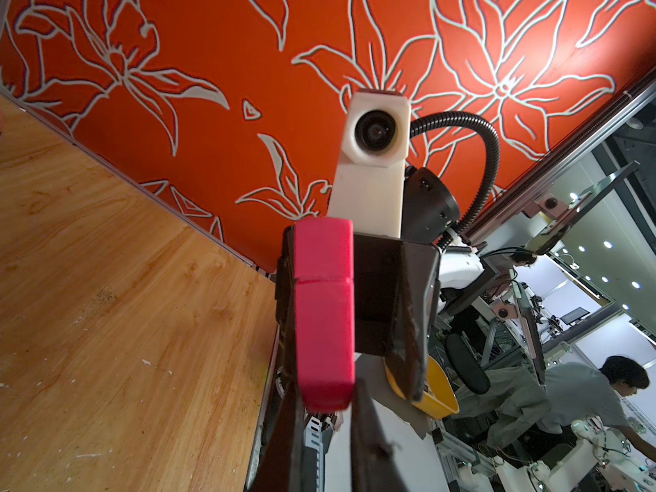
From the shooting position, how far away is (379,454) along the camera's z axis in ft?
0.207

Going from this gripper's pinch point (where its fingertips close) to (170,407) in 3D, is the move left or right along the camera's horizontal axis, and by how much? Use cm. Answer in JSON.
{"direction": "left", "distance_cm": 20.4}

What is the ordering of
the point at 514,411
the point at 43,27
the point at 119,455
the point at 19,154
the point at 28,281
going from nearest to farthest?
1. the point at 119,455
2. the point at 28,281
3. the point at 19,154
4. the point at 43,27
5. the point at 514,411

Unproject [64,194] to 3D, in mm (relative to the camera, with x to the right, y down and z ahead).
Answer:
(-426, -79, 447)

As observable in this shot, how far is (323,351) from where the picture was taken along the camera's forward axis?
0.081 metres

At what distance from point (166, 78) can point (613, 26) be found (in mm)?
870

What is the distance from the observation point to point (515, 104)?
1.883 feet

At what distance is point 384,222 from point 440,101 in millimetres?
512

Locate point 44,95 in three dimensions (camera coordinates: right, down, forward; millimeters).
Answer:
(-580, -288, 559)

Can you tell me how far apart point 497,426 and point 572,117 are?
7.549ft

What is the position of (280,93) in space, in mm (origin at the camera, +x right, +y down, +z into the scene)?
(-98, -295, 561)

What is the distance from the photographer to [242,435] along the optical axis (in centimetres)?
40.2

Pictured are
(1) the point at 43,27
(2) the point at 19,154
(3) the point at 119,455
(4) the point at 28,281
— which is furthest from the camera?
(1) the point at 43,27

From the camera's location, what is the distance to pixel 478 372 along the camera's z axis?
5.272 ft

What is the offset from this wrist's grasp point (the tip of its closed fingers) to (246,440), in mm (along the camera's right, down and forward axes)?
(-116, 211, 303)

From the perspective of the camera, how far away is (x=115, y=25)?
19.93 inches

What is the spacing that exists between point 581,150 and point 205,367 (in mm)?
842

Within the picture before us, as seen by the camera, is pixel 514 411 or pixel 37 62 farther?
pixel 514 411

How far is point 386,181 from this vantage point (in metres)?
0.181

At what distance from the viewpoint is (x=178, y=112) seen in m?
0.576

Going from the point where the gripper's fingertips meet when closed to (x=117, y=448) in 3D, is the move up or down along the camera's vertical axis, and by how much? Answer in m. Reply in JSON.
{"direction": "down", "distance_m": 0.156}

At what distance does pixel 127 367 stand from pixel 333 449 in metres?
0.399

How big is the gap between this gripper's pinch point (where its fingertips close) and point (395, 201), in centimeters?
12.2

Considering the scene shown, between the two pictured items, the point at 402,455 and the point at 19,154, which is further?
the point at 402,455

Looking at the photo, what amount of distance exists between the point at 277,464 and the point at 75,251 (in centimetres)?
49.4

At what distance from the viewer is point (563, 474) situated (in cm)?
72.9

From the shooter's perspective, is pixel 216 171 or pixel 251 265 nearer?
pixel 216 171
